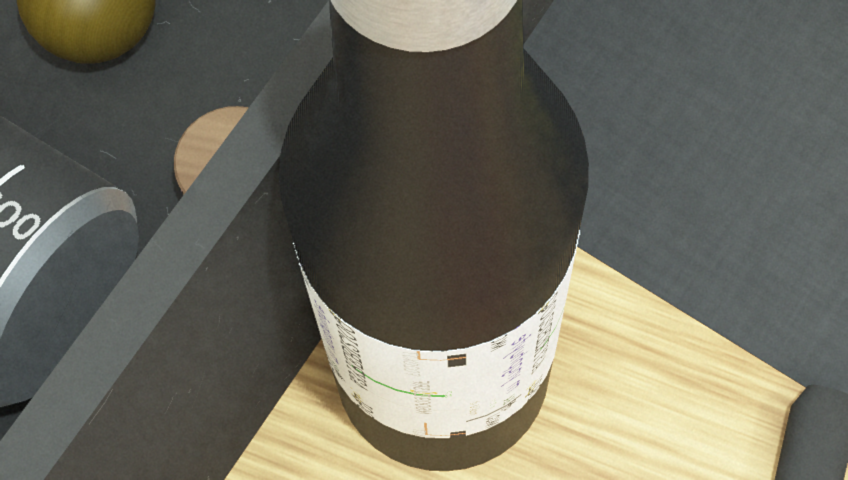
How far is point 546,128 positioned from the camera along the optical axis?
26.2cm

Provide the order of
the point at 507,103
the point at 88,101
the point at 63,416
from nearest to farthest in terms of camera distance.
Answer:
the point at 507,103
the point at 63,416
the point at 88,101

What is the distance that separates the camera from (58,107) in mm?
444

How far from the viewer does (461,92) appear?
0.226 meters

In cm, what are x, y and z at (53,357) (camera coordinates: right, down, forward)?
(-9.8, 3.1, 39.5)

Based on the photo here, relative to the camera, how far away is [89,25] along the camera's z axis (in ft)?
1.376

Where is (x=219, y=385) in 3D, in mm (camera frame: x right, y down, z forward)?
(-49, 35, 356)

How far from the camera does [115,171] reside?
1.432 feet

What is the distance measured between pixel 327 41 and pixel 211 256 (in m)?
0.053

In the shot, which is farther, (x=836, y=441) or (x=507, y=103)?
(x=836, y=441)

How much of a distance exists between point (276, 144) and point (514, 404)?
9.5 cm

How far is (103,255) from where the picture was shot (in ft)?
1.277

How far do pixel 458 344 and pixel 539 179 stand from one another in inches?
1.85

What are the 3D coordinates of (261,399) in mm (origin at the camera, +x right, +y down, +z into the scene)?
(-43, 42, 397)

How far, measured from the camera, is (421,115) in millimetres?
231

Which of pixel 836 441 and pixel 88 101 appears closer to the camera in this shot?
pixel 836 441

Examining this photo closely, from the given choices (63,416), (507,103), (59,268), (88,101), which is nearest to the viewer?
(507,103)

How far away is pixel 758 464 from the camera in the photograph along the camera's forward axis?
0.405 metres

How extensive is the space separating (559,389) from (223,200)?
143mm

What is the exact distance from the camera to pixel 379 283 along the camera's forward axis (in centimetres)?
27.3

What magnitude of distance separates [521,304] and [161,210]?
0.174 meters

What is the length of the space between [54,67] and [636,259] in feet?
0.601
